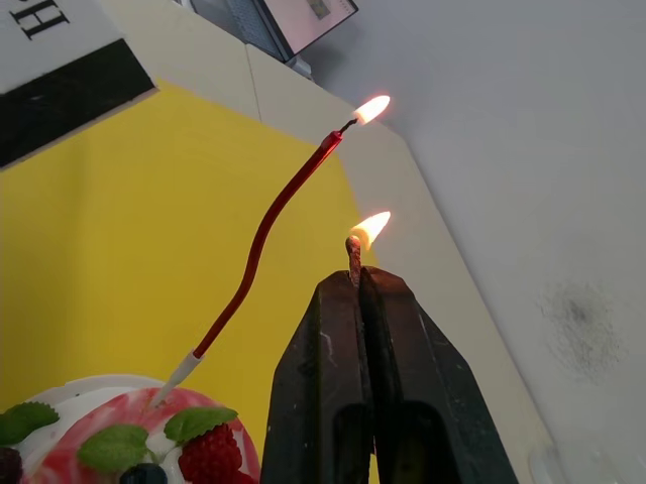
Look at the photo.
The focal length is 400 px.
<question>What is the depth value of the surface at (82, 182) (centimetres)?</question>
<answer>The depth is 25.1 cm.</answer>
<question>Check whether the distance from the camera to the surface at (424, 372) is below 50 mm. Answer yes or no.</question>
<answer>No</answer>
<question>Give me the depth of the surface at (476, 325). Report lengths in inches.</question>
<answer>Around 22.2 in.</answer>
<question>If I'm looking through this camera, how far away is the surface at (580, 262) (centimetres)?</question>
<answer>Around 54.9 cm.</answer>
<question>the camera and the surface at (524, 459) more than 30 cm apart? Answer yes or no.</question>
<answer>Yes</answer>
